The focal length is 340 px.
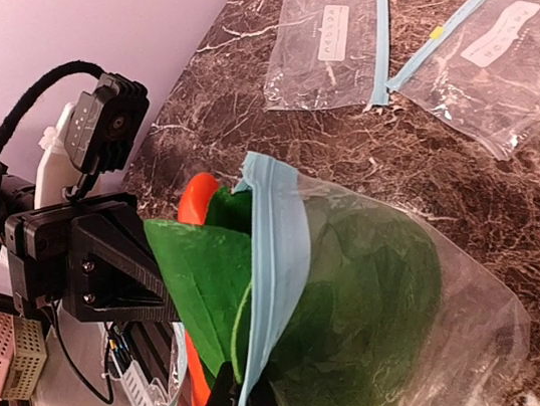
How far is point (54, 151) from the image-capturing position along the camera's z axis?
0.539 ft

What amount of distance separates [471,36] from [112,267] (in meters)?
0.323

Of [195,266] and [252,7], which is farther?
[252,7]

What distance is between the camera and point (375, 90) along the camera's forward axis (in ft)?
0.960

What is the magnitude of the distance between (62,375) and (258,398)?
672 millimetres

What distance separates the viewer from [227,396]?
0.072 meters

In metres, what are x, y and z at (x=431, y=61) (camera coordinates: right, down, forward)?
(0.141, -0.120, 0.259)

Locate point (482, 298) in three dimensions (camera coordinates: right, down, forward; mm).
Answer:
(136, 60, 185)

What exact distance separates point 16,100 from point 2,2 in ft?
0.592

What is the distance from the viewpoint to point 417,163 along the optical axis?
0.250m

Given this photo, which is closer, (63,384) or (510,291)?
(510,291)

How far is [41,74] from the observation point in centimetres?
47.5

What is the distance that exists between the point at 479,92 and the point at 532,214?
103 millimetres

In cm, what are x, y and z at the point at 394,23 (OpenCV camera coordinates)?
(13.1, -18.1, 30.5)

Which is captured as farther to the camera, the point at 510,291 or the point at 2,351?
the point at 2,351

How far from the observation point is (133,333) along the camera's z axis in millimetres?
413

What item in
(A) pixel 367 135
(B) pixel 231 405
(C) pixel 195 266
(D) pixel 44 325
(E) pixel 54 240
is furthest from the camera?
(D) pixel 44 325

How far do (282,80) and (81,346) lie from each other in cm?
53.7

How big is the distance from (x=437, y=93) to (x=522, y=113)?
7.3 cm

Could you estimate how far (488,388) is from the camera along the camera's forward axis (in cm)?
16.2

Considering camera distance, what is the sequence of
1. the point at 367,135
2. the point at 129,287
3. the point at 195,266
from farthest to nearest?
1. the point at 367,135
2. the point at 129,287
3. the point at 195,266

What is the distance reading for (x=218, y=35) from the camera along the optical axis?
552mm

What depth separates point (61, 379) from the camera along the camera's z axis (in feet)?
1.716
